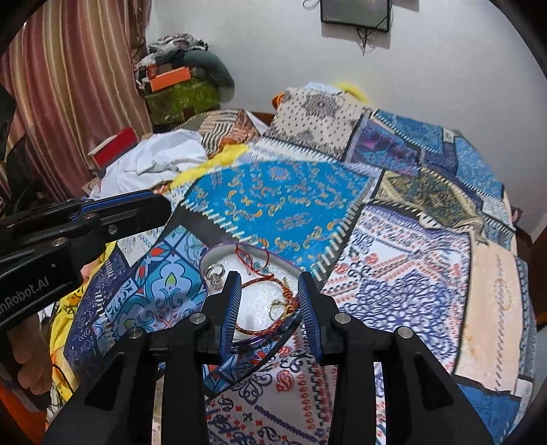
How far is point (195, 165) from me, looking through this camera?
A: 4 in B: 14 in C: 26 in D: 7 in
C: 26 in
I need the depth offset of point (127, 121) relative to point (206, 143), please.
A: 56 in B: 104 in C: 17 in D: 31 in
C: 17 in
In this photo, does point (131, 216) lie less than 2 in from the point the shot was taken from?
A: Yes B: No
B: No
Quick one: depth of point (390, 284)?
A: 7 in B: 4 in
A: 7 in
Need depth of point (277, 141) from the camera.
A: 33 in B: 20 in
B: 20 in
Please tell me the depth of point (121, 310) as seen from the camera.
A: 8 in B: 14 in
A: 8 in
